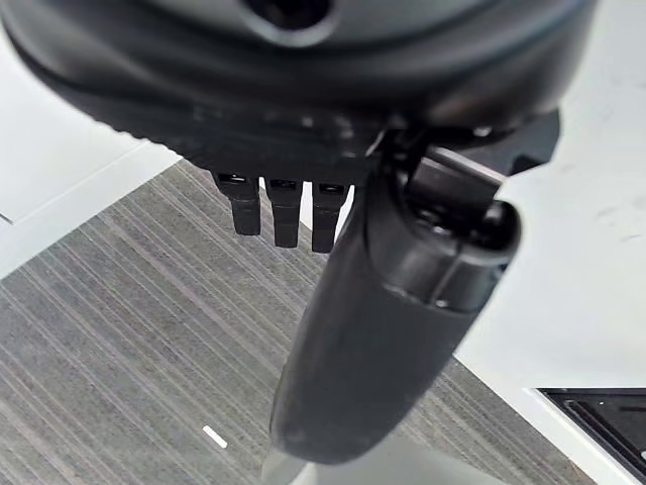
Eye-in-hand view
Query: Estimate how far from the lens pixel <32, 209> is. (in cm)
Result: Roughly 51.4 centimeters.
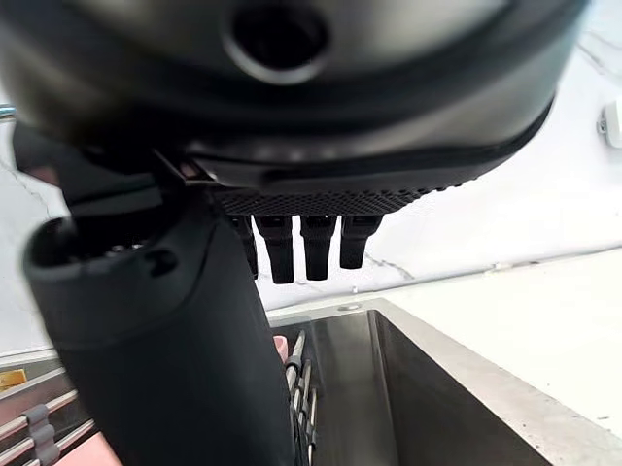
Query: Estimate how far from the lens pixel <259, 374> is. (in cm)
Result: Roughly 6.3 centimeters.
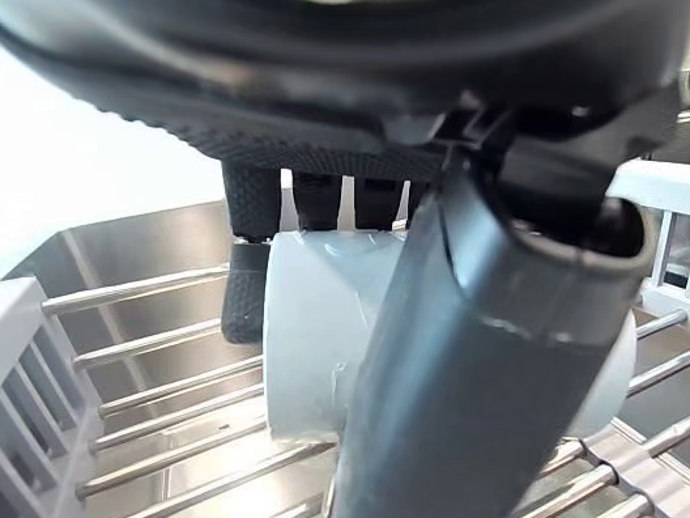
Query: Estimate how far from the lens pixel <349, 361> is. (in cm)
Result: Roughly 9.7 centimeters.
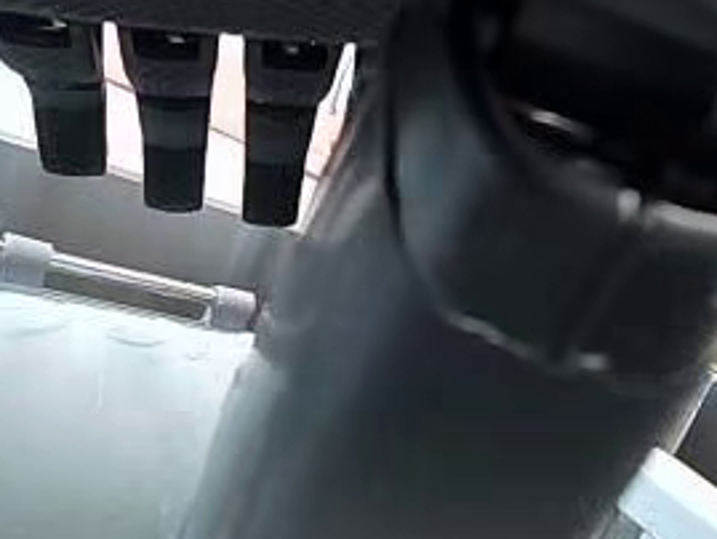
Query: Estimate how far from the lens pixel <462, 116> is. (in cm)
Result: Roughly 5.4 centimeters.
